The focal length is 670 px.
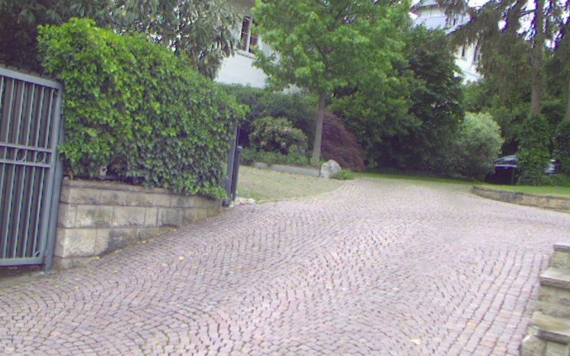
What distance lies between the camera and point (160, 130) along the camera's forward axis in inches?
313

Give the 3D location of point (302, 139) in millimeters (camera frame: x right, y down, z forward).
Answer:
(462, -1103, 20496)

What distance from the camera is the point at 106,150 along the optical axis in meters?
7.04

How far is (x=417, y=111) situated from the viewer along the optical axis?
26460 mm

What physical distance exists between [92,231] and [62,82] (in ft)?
5.21

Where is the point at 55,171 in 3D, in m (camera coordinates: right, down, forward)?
(-2.35, -0.07, 6.64)

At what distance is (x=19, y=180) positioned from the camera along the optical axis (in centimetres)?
618

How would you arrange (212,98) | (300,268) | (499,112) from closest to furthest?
(300,268) → (212,98) → (499,112)

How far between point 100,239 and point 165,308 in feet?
5.76

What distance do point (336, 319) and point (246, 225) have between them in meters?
3.12

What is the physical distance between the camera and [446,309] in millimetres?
6294

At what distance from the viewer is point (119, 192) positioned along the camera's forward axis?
7.44 meters

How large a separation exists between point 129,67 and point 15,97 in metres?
1.42

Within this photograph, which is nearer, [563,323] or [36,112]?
[563,323]

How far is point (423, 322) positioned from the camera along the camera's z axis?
5919mm

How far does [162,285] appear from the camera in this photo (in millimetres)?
6496

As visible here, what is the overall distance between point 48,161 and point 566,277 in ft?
16.5

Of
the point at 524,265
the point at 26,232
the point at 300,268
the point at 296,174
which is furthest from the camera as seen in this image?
the point at 296,174

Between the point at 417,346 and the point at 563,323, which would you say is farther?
the point at 563,323

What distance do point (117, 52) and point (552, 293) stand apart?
187 inches

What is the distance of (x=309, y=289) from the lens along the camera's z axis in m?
6.60

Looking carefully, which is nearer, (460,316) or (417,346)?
(417,346)

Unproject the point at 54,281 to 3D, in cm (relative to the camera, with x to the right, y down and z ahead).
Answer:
(-229, 99, 639)
